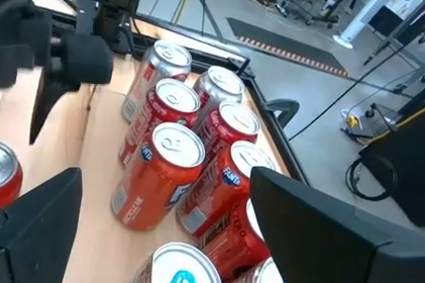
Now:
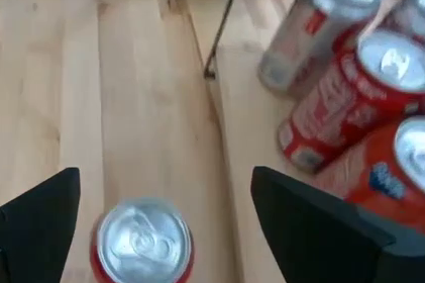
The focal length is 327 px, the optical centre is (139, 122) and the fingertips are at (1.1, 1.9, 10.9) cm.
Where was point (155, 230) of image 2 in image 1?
out of view
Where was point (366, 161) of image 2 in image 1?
[141, 143]
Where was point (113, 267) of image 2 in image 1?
out of view
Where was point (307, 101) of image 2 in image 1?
[134, 121]
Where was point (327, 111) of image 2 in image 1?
[140, 124]
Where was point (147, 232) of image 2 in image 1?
out of view
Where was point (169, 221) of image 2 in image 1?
[6, 155]
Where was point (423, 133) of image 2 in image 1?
[173, 129]
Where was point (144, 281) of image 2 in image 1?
out of view
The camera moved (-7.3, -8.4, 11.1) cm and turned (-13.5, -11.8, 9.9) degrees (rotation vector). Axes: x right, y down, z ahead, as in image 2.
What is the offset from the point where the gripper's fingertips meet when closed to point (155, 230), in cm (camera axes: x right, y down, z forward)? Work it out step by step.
Match in image 1: out of view, so can't triangulate
Depth by eye ≈ 19.3 cm
Right of the camera = (x - centre x) * depth / focal length = (155 - 139) * 19.3 / 327 = 0.9 cm
Down from the camera = (y - centre y) * depth / focal length = (230 - 122) * 19.3 / 327 = 6.4 cm
Offset = (right, down, depth) - fingertips = (0.9, 6.4, 19.3) - (1.1, 1.9, 10.9) = (-0.2, 4.5, 8.4) cm
If I closed now, would that point be between the fingertips? no
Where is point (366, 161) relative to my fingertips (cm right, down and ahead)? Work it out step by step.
Match in image 1: (141, 143)
Lens distortion: small
Without the rotation = (141, 143) rotated by (13.5, 11.8, -9.9) degrees = (207, 58)
Disparity in x = 207 - 366 = -159 px
Pixels from centre = 207 - 139 = 68 px
Depth = (focal length * move right - pixels from centre * move ahead) / disparity = (327 * (-7.3) - 68 * 11.1) / (-159) = (-2387.1 - 754.8) / (-159) = -3141.9 / (-159) = 19.8 cm
Right of the camera ≈ 14.0 cm
Down from the camera ≈ 2.3 cm
Offset = (right, down, depth) - fingertips = (14.0, 2.3, 19.8) - (1.1, 1.9, 10.9) = (12.9, 0.4, 8.9) cm
If I closed now, would that point be between the fingertips? no
